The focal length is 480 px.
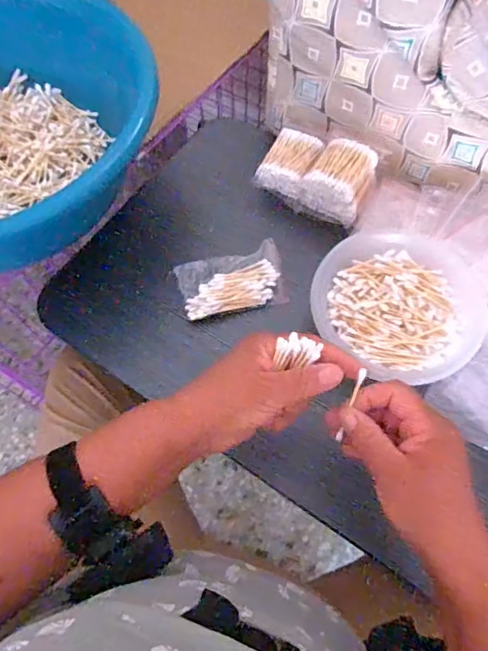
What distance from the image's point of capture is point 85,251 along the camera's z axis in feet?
1.95

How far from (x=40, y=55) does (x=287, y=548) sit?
0.89m

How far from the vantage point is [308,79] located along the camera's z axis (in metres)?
0.56

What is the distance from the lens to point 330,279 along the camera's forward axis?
19.57 inches

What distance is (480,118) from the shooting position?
0.50m

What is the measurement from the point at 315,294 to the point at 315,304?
0.01 metres

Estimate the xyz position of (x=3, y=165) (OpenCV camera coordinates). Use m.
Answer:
(-0.294, -0.197, 0.588)

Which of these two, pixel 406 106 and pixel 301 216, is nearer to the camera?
pixel 406 106

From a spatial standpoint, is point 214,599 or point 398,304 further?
point 398,304

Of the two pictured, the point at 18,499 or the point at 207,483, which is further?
the point at 207,483

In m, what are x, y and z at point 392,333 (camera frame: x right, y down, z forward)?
(0.149, 0.007, 0.482)

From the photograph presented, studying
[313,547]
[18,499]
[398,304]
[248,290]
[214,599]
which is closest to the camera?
[214,599]

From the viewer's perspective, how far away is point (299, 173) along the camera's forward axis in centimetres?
55.6

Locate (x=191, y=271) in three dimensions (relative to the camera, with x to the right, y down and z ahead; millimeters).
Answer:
(-58, -62, 539)

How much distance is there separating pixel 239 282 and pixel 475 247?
0.859ft

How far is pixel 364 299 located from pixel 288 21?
0.31 m

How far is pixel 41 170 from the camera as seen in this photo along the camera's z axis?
589 mm

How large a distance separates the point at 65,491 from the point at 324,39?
1.634ft

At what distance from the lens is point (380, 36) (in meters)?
0.48

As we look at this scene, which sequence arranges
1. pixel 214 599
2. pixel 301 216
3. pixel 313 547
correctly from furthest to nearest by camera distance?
1. pixel 313 547
2. pixel 301 216
3. pixel 214 599

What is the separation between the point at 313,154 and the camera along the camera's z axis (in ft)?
1.86

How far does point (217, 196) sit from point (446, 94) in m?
0.31

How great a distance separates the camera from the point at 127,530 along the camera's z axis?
1.139 ft
